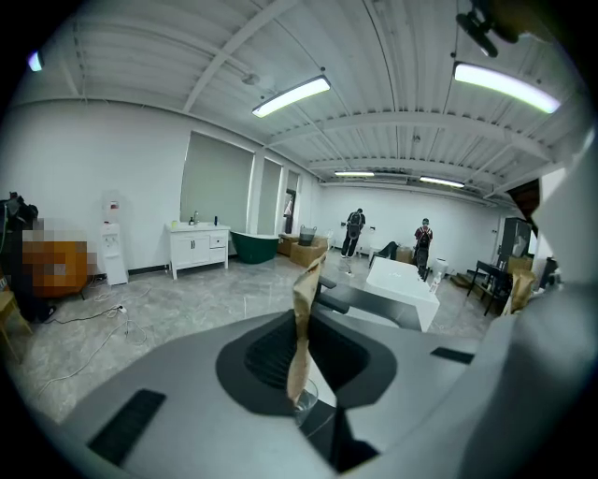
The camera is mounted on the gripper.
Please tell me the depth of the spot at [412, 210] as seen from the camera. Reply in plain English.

Along the camera's viewing axis, the spot at [412, 210] is 375.1 cm out.

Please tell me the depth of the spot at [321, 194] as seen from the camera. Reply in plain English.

Along the camera's viewing axis, the spot at [321, 194] is 544.9 cm out.

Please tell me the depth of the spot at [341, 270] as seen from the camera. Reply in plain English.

Along the camera's viewing axis, the spot at [341, 270] is 323.1 cm out.

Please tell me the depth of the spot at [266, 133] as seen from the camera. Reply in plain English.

Along the camera's viewing axis, the spot at [266, 133] is 271.0 cm out.

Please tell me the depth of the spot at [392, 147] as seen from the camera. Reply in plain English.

Along the camera's viewing axis, the spot at [392, 147] is 239.1 cm out.

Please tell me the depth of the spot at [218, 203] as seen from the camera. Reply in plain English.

Along the camera's viewing axis, the spot at [218, 203] is 263.5 cm out.

